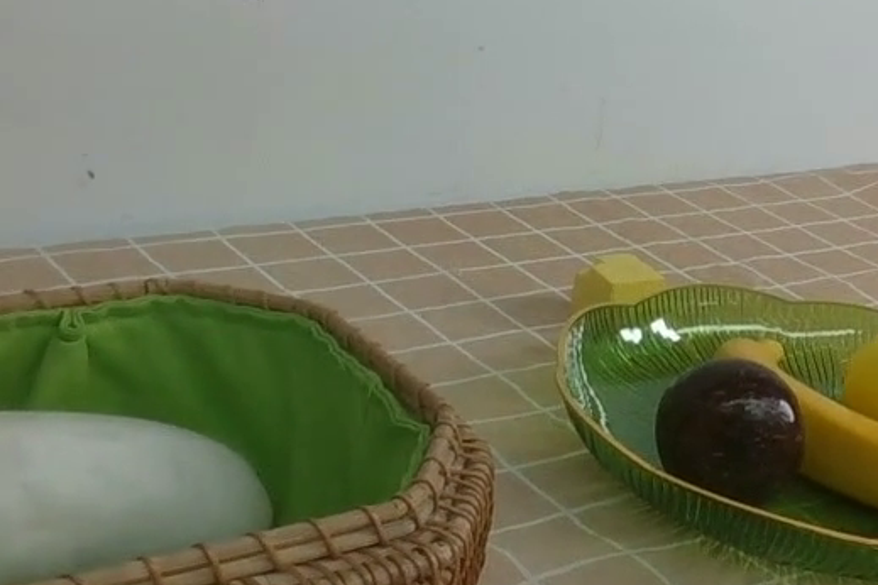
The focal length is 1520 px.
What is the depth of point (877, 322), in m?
0.834
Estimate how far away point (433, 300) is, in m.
0.864
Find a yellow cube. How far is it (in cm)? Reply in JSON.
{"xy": [618, 281], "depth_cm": 82.5}
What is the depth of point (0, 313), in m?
0.454
